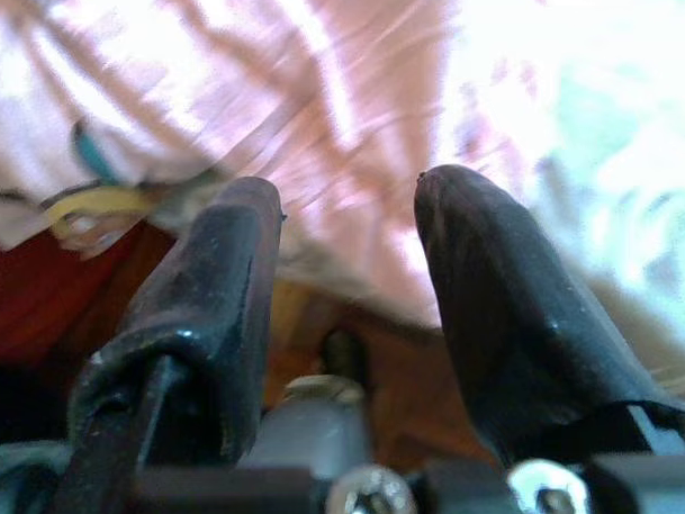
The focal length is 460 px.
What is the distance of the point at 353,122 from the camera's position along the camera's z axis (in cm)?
22.2

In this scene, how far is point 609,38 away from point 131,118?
0.259 m

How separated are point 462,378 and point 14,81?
0.771 feet

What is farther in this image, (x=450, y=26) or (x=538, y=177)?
(x=538, y=177)

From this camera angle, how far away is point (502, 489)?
0.051 metres

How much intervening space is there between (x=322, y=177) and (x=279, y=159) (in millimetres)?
24

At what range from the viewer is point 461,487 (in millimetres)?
50

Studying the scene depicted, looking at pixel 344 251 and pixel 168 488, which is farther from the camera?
pixel 344 251

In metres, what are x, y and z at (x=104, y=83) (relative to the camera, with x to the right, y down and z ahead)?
(-0.112, -0.081, 0.207)

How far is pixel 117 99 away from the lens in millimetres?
211

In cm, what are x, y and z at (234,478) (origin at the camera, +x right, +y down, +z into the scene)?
(-1.2, 2.5, 5.1)

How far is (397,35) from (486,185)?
0.151 meters

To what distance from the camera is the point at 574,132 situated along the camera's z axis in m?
0.247

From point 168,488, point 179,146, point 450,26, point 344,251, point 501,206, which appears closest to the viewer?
point 168,488

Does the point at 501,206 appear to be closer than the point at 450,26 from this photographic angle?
Yes

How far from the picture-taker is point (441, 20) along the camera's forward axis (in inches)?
7.72

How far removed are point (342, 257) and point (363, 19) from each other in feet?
0.413

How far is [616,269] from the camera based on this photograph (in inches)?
10.04

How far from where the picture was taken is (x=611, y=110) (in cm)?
24.6

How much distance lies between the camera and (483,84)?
0.220 meters

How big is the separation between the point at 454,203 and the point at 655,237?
0.233 m

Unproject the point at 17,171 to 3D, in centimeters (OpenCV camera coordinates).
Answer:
(-16.0, -4.2, 21.9)

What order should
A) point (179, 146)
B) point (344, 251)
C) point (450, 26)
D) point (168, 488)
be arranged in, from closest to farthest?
1. point (168, 488)
2. point (450, 26)
3. point (179, 146)
4. point (344, 251)
